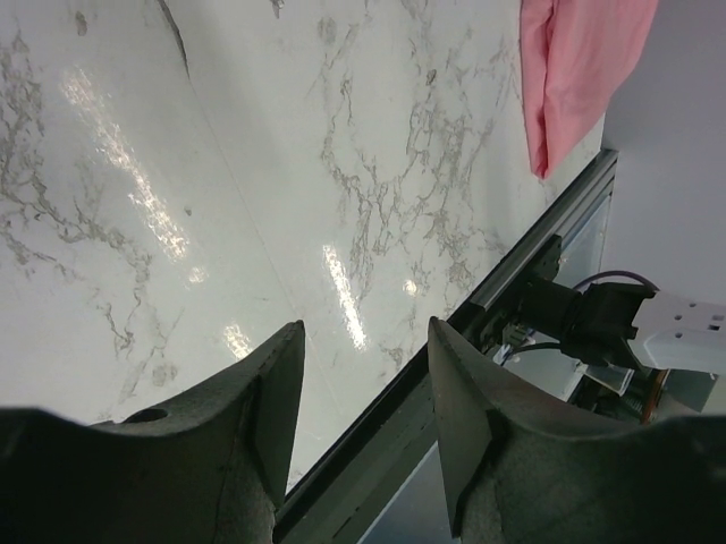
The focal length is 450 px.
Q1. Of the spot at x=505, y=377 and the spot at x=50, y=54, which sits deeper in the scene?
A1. The spot at x=50, y=54

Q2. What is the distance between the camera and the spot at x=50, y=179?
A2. 162 millimetres

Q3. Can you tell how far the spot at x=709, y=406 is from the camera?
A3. 2765 millimetres

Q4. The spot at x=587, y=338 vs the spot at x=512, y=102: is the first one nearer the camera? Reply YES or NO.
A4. NO

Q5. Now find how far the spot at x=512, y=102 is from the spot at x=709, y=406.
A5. 3265 millimetres

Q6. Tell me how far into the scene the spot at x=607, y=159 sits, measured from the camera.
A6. 657 millimetres

